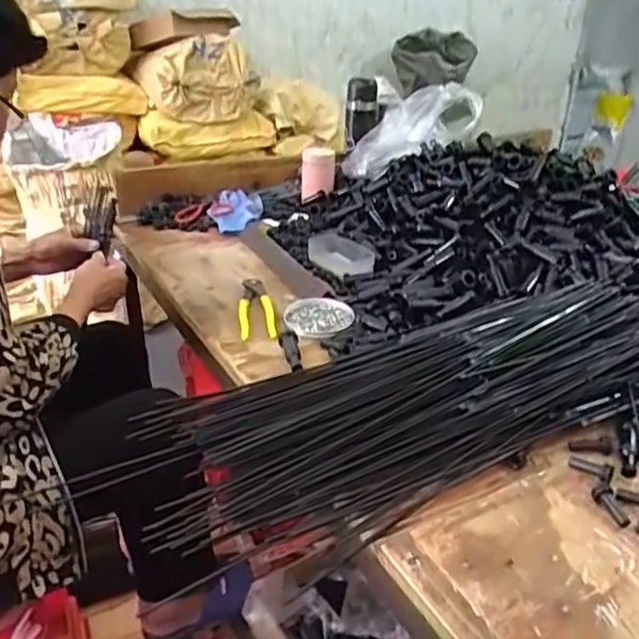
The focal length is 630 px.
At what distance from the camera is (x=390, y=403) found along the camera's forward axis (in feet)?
2.001

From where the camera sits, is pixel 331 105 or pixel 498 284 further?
pixel 331 105

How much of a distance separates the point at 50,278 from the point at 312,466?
159.3 centimetres

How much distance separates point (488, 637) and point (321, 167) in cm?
94.4

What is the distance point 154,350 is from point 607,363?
1843mm

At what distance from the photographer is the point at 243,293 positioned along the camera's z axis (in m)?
0.906

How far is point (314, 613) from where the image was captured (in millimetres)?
1040

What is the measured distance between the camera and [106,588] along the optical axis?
131.3 cm

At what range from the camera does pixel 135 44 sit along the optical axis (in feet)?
7.013

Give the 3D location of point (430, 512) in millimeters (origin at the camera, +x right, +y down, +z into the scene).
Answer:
(93, 161, 527)

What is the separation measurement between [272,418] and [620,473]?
32.0 cm

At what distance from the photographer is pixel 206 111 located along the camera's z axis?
209.6 centimetres

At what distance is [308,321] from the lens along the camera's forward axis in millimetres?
819

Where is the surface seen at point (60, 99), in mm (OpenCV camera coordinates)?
(-849, -720, 2066)

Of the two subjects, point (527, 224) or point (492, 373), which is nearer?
point (492, 373)

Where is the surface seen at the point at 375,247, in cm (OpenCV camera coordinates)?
(8.6, -11.0, 96.7)

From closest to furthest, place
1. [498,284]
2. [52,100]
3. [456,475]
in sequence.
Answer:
1. [456,475]
2. [498,284]
3. [52,100]

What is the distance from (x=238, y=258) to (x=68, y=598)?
26.78 inches

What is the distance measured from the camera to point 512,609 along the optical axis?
1.476ft

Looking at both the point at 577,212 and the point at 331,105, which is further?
the point at 331,105

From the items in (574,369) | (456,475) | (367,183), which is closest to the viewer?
(456,475)

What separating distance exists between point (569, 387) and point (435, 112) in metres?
0.704

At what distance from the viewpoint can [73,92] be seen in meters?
2.099
